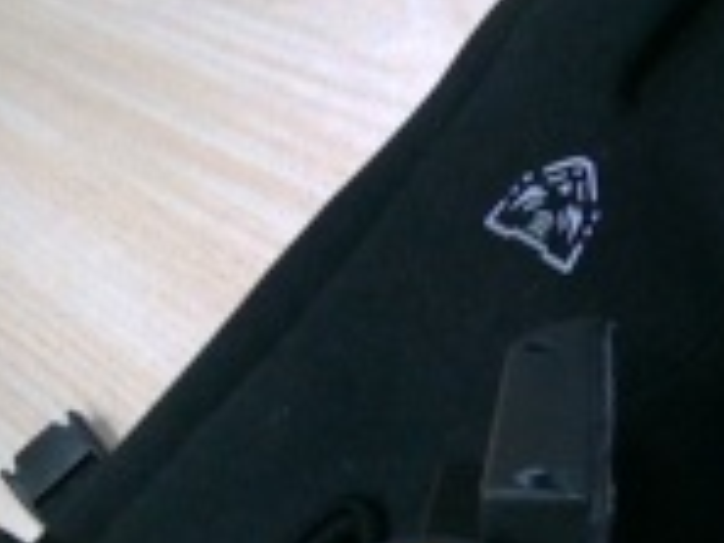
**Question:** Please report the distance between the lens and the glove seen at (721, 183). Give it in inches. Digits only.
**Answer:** 4

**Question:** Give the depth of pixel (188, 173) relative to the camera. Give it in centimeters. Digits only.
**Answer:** 19

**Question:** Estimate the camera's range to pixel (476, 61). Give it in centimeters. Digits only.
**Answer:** 14

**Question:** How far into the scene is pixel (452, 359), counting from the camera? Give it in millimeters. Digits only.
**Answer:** 110

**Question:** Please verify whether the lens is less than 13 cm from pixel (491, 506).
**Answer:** Yes

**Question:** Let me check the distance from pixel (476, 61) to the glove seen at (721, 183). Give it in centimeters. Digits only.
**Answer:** 4

